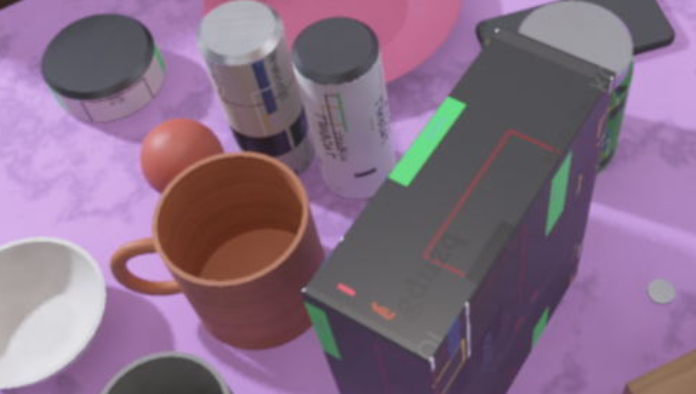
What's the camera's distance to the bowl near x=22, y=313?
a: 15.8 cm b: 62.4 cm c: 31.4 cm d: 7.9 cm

b: 62.4 cm

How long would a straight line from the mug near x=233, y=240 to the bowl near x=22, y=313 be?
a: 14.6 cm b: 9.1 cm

a: 14.6 cm

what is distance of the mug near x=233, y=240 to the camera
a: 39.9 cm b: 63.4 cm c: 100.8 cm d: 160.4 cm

b: 63.4 cm

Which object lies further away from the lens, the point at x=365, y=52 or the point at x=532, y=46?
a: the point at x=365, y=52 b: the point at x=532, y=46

a: the point at x=365, y=52

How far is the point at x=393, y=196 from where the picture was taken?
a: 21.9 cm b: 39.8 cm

b: 39.8 cm

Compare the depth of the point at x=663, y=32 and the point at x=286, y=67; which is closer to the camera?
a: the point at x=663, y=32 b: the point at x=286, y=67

b: the point at x=286, y=67

